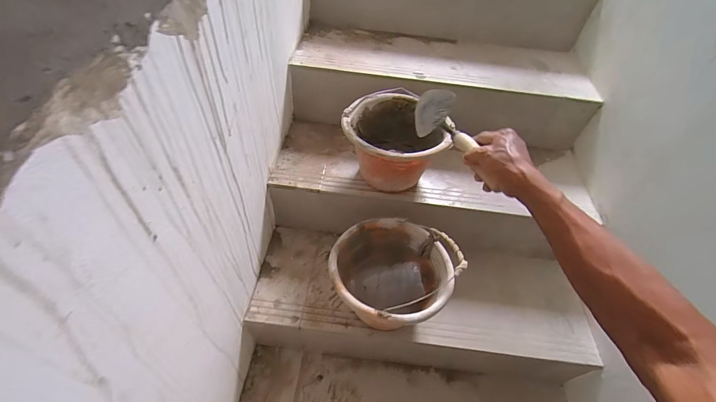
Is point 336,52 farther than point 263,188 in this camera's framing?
Yes

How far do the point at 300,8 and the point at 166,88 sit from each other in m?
0.648

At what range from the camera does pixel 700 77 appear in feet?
2.010

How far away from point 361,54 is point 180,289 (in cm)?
73.0

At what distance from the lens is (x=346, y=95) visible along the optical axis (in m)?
0.924

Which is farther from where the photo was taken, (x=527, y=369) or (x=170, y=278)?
(x=527, y=369)

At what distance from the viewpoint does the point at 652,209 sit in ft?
2.436

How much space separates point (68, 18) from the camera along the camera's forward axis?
267 mm

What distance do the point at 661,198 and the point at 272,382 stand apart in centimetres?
98.8

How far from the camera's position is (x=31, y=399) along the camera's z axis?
0.908ft

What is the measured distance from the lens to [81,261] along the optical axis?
0.312 meters

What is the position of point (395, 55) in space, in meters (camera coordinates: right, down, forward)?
(0.104, -0.409, 0.947)

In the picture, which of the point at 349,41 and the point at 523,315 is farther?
the point at 349,41

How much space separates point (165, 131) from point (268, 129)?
0.392 m

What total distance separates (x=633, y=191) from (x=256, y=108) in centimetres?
86.5

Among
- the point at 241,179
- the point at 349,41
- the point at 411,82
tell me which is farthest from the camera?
the point at 349,41

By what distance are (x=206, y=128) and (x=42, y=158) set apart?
0.257 m

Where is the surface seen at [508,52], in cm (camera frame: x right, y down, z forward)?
(46.2, -45.8, 103.7)

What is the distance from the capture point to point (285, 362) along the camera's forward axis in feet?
2.929

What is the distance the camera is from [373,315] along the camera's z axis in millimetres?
640

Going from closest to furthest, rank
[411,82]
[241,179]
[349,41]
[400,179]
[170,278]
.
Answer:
[170,278] → [241,179] → [400,179] → [411,82] → [349,41]

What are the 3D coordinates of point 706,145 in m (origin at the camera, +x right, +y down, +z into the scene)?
(0.624, -0.099, 0.605)

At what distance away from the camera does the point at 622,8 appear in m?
0.811
